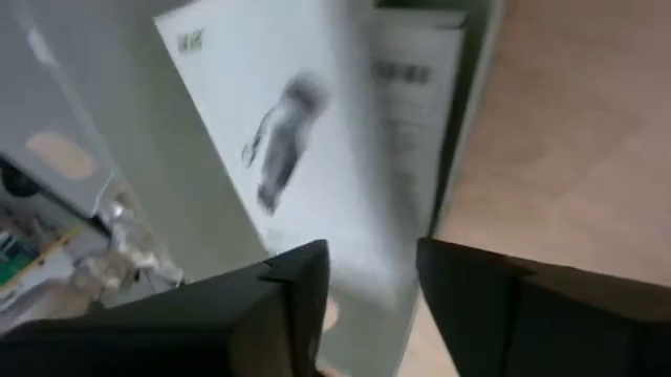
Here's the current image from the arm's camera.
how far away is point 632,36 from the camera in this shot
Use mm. It's 98 mm away.
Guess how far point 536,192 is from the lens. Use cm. It's roughly 13.9 cm from the lens.
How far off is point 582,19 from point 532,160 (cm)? The distance is about 5.1 cm.
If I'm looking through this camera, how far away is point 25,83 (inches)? The camera is 9.6 in from point 25,83.
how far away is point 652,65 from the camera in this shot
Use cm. Somewhere near 9.9 cm.
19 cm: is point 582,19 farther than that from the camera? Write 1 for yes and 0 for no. 0
